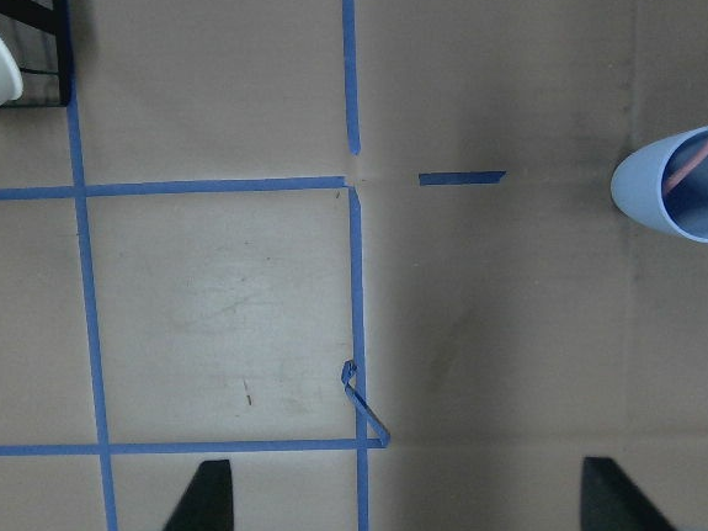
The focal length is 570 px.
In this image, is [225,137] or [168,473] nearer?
[225,137]

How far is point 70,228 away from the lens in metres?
0.505

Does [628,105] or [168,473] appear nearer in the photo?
[628,105]

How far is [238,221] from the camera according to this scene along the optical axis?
49.8 cm

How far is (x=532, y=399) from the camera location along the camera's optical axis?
0.512 meters

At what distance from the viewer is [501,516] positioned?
0.532 metres

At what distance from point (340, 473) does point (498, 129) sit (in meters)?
0.340

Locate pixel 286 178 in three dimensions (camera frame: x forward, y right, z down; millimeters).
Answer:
(490, -58, -75)

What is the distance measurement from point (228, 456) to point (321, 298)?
0.570 ft

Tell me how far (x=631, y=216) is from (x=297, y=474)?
36.9 centimetres

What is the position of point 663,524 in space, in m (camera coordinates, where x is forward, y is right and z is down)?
(0.112, 0.061, 0.051)

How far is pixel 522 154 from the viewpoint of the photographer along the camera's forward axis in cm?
47.8

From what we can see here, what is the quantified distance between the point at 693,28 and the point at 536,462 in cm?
39.7

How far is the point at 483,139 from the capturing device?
18.82 inches

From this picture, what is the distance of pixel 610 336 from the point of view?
0.500 meters

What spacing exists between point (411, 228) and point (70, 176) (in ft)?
0.981

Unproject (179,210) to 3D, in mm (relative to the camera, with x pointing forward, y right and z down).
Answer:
(499, -152, -48)

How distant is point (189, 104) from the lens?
0.484m

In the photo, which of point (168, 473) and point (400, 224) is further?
point (168, 473)

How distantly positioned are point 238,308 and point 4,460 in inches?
10.63

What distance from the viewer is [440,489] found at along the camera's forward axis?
53.0 cm
